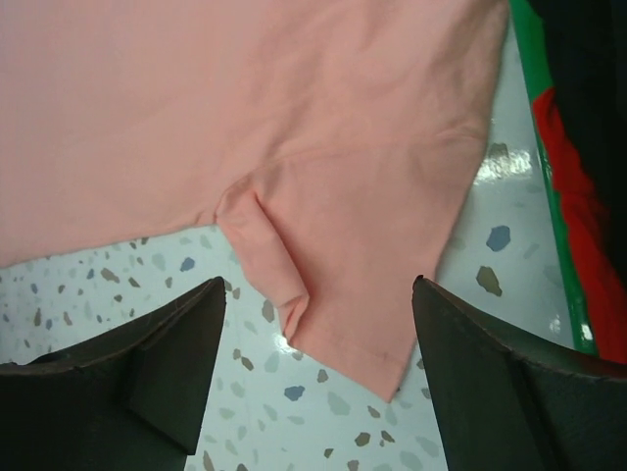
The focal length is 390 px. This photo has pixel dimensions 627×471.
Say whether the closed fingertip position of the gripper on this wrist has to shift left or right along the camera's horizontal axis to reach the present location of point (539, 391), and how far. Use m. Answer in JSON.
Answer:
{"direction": "right", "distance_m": 0.038}

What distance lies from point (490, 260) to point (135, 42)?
371 mm

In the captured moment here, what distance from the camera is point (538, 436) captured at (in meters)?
0.065

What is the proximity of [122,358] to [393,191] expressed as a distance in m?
0.207

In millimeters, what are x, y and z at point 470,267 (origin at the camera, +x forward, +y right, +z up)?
(233, 91, -16)

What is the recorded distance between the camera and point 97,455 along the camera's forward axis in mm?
68

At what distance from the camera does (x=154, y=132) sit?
0.359 m

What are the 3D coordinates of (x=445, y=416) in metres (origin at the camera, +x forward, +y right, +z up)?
(0.113, 0.036, -0.051)

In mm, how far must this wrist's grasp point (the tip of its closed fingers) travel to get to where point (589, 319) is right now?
111

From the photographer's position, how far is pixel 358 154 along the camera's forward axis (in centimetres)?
26.5

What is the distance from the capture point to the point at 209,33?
0.323 meters

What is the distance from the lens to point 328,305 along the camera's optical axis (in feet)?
0.917

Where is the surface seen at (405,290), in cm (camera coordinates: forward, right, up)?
(25.3, 5.5, -3.2)

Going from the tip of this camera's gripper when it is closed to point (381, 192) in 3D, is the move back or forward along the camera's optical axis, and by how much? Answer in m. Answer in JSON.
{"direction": "forward", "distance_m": 0.109}

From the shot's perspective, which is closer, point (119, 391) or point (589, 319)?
point (119, 391)

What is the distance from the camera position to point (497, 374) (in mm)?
79

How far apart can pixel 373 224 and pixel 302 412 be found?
0.508 feet

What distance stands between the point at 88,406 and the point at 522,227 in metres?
0.222

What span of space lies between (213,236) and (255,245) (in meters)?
0.055

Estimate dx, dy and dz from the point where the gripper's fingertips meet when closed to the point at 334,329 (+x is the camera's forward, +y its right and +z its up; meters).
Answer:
(0.129, 0.011, -0.045)

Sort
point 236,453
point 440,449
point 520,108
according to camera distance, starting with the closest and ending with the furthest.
1. point 520,108
2. point 440,449
3. point 236,453

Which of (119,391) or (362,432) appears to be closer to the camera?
(119,391)

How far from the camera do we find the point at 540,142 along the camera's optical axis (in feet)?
0.520

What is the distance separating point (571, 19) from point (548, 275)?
139 mm

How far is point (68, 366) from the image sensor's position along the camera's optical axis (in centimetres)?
6.5

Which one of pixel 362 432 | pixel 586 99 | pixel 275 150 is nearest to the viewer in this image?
pixel 586 99

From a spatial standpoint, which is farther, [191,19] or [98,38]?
[98,38]
